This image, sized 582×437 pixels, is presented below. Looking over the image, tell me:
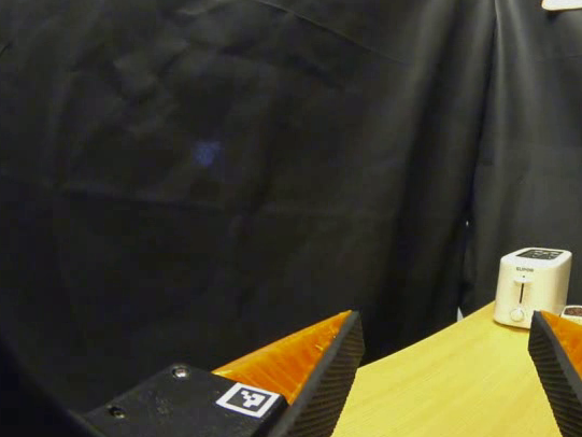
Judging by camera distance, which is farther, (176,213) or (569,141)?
(569,141)

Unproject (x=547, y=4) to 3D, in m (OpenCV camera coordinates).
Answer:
(0.667, -0.704, 0.593)

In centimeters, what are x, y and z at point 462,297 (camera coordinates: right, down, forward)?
(44.9, 26.6, 85.2)

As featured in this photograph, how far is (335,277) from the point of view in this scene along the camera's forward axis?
0.62 m

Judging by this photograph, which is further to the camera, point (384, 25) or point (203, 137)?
point (384, 25)

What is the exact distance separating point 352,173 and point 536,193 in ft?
1.55

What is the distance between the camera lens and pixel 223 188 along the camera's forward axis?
1.702 feet

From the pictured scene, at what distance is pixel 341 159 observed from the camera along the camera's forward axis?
1.971 ft

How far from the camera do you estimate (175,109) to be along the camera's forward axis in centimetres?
46.5

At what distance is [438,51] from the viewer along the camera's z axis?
65.3 centimetres

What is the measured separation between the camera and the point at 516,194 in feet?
2.34

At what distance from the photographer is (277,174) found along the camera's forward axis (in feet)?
1.82

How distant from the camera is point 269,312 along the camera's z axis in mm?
577

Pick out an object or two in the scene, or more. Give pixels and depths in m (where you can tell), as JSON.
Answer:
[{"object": "white toaster", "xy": [533, 285], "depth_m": 0.485}, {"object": "wooden table", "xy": [438, 426]}]

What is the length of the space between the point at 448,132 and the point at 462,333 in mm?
518

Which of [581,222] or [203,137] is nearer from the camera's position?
[203,137]

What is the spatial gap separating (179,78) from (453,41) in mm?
673

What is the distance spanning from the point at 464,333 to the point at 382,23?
71.8cm
